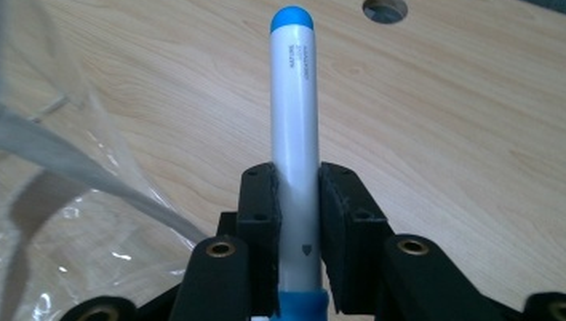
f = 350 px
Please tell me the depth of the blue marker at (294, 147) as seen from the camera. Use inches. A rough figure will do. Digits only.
4
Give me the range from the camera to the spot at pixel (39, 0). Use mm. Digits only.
412
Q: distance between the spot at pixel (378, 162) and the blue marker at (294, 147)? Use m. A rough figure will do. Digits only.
0.21
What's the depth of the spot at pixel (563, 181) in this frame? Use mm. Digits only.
299
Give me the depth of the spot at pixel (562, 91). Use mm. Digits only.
340
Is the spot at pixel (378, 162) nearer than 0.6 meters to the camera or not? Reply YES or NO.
YES
